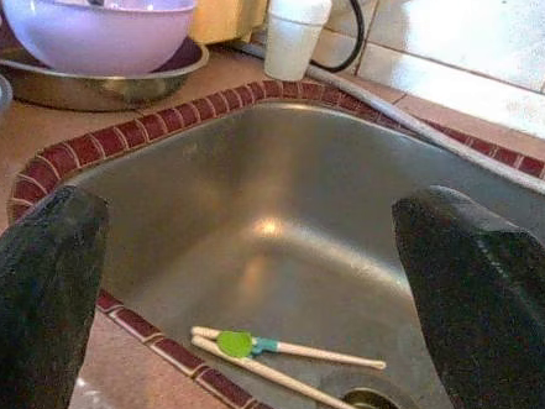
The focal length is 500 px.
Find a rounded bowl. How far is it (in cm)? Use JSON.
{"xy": [129, 36], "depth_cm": 31.8}
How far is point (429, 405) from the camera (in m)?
0.357
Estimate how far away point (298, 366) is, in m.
0.371
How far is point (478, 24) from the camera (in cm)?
43.7
